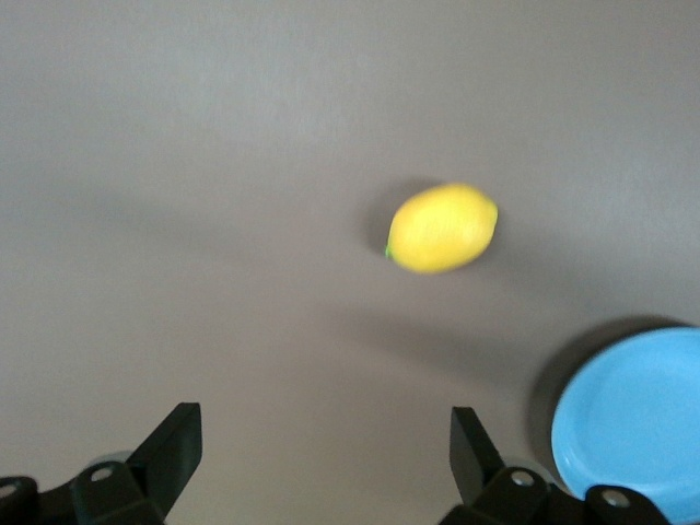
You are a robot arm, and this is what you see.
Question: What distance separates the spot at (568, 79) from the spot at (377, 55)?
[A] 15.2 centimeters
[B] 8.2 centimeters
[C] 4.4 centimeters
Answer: [A]

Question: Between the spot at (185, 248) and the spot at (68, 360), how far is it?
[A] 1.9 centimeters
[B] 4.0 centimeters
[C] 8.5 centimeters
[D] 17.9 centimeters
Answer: [D]

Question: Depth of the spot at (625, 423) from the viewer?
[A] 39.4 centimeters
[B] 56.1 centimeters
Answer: [A]

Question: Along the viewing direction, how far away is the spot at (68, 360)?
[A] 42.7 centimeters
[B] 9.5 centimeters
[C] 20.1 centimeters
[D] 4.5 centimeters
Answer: [A]

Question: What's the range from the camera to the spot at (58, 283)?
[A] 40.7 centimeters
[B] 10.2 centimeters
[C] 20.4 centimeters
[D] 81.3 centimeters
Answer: [A]

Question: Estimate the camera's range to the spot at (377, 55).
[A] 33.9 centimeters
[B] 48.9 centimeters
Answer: [A]

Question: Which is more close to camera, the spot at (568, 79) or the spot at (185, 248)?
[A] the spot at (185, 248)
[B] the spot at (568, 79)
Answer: [B]

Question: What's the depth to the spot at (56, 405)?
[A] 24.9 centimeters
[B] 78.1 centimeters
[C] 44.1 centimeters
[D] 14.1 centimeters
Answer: [C]

